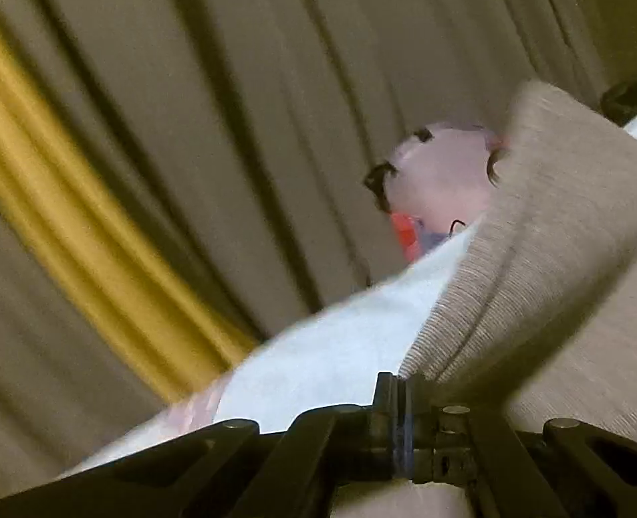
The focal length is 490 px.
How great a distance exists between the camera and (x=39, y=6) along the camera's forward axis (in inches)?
28.06

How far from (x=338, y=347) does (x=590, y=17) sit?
40.45 inches

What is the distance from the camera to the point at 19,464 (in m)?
1.101

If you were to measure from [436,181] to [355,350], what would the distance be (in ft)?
2.028

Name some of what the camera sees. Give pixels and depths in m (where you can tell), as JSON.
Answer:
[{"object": "bag", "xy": [439, 175], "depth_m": 0.874}, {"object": "grey pant leg", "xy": [539, 242]}]

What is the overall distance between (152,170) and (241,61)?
10.27 inches

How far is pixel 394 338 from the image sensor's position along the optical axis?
30.5 centimetres

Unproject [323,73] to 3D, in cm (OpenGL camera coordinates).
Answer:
(0.1, 34.6, -89.0)

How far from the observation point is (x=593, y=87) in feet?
3.211

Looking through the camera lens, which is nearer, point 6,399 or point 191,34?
point 191,34

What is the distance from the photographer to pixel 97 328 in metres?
0.967

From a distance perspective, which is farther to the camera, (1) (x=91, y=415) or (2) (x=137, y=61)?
(1) (x=91, y=415)

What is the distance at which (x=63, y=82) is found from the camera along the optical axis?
2.529 feet

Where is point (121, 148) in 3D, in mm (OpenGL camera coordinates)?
(-376, 203, -869)

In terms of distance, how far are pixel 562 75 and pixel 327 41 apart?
53.5 cm

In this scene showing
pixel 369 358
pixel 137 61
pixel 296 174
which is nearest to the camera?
pixel 369 358

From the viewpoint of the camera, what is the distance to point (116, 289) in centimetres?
91.1

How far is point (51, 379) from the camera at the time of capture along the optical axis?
100.5 cm
